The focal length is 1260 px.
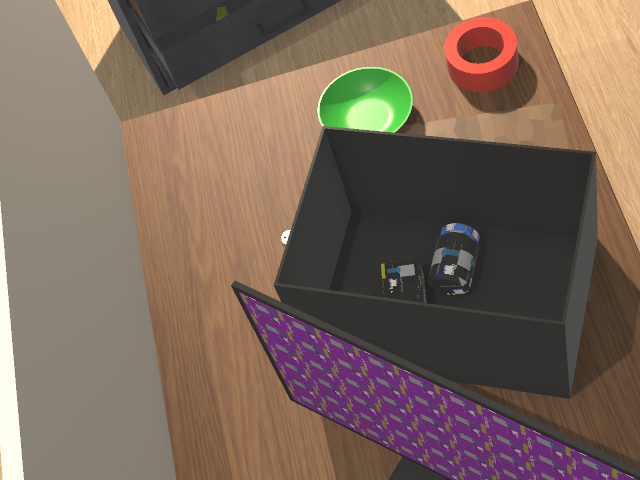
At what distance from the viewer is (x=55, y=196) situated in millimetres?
1562

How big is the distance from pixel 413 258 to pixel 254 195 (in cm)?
29.0

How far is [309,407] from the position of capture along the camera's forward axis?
5.488 feet

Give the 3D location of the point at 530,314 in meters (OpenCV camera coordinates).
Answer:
(0.301, 0.106, 1.799)

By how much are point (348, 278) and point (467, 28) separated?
0.470m

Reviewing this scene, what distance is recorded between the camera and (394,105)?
2037mm

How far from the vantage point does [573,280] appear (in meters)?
1.578

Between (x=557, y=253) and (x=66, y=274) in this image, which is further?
(x=557, y=253)

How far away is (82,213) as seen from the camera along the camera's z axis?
1.679m

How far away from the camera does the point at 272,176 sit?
6.626 feet

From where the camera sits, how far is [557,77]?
2011 mm

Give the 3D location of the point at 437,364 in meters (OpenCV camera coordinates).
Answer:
(0.162, 0.172, 1.736)

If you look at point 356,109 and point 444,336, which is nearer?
point 444,336

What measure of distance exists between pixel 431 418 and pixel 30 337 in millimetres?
456

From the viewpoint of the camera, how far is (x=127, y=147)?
2110mm

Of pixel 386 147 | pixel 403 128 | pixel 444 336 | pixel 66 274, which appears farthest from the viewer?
pixel 403 128

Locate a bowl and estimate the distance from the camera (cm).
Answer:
(366,100), 205.7 cm

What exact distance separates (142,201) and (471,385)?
63.3cm
